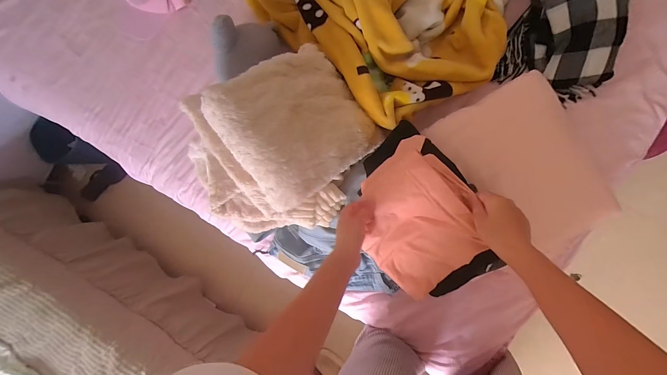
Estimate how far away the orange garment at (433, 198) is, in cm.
56.3
